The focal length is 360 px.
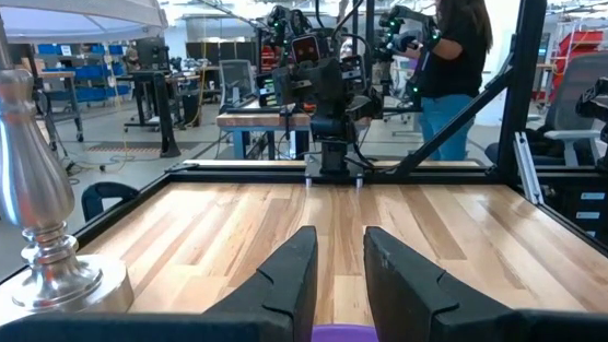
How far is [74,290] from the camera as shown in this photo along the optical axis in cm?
34.9

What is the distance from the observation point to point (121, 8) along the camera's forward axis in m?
0.264

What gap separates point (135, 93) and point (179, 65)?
0.867 meters

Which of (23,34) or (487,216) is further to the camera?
(487,216)

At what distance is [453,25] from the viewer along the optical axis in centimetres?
174.9

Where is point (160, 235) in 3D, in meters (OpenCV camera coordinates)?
(-0.223, 0.100, 0.551)

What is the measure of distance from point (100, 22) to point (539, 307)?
1.657 ft

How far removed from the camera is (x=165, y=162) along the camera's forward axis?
13.685 ft

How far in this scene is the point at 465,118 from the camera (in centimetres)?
70.4

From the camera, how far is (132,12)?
0.276 m

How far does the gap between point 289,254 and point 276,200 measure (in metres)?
0.604

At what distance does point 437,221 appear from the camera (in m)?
0.573

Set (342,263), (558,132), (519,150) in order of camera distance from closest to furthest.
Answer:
(342,263) < (519,150) < (558,132)

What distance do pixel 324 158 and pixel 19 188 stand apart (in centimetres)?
53.6

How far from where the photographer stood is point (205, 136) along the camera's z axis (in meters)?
5.256

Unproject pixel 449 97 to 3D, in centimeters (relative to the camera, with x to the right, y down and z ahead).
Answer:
(76.5, -38.3, 184.5)

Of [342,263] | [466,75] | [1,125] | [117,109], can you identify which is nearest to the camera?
[1,125]

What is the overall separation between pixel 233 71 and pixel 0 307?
4793 mm

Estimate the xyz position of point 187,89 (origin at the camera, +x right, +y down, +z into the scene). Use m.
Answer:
(-1.863, -1.312, 5.757)

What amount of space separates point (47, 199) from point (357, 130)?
1.916ft

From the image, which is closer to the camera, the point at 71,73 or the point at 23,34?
the point at 23,34

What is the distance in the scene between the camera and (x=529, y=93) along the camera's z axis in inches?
26.69

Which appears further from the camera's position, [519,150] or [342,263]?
[519,150]
